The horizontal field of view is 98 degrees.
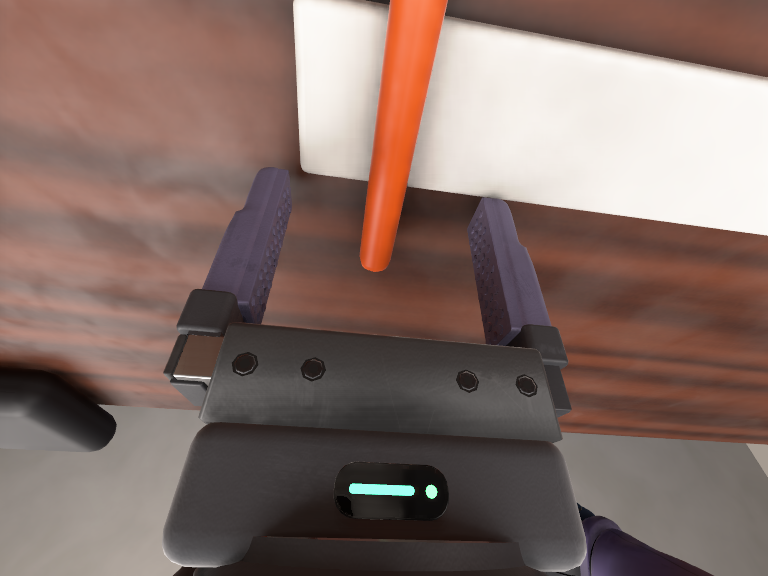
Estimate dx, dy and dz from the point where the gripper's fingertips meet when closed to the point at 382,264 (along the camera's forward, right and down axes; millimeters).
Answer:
(9, -1, 23)

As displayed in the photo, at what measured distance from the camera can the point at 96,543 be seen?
1.46m

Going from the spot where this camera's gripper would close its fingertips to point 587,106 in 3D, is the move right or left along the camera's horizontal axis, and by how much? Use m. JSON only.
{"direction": "right", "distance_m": 0.060}

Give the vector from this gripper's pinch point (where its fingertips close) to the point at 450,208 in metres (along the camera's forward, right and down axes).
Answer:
(0.013, 0.027, 0.000)

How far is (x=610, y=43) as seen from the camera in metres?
0.10

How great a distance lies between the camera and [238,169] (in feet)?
0.41

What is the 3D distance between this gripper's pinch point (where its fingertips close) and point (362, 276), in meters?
0.05

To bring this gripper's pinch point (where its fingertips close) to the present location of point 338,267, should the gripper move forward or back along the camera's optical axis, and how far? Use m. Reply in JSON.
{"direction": "forward", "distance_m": 0.040}

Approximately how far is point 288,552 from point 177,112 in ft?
0.42

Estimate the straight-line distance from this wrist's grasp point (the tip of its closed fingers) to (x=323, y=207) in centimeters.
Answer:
2.9

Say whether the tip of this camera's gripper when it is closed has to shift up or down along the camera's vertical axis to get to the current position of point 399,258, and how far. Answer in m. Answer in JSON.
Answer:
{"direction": "down", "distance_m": 0.018}

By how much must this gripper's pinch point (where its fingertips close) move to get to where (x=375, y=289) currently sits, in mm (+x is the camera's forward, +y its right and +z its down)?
(53, -5, 33)

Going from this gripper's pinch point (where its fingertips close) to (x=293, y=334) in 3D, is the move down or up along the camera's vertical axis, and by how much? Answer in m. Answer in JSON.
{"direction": "down", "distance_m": 0.042}

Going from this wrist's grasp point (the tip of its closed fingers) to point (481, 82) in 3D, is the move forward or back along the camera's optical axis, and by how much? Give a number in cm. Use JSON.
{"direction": "back", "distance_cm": 3.0}

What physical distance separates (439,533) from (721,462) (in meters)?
3.09

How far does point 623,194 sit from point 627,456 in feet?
8.44

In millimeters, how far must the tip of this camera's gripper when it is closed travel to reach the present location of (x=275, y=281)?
81

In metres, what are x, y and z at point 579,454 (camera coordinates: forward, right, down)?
(1.995, 1.157, 0.986)

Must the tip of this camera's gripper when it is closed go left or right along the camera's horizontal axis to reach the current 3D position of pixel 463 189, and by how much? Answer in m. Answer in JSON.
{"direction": "right", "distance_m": 0.028}

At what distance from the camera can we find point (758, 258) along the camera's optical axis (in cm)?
15.9
